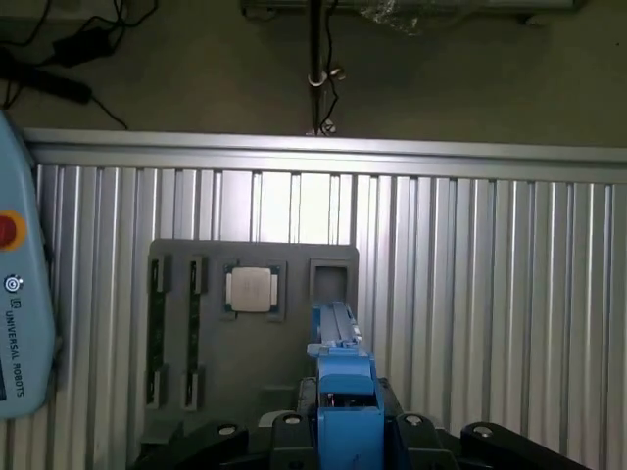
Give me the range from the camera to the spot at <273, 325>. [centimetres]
Around 37.5 centimetres.
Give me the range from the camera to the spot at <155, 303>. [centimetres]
Around 36.0 centimetres.
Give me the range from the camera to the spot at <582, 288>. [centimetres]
Around 38.8 centimetres.
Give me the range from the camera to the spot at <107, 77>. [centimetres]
Around 120.8 centimetres.
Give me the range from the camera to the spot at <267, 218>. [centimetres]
Around 38.6 centimetres.
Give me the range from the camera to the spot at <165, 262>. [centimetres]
Around 35.9 centimetres.
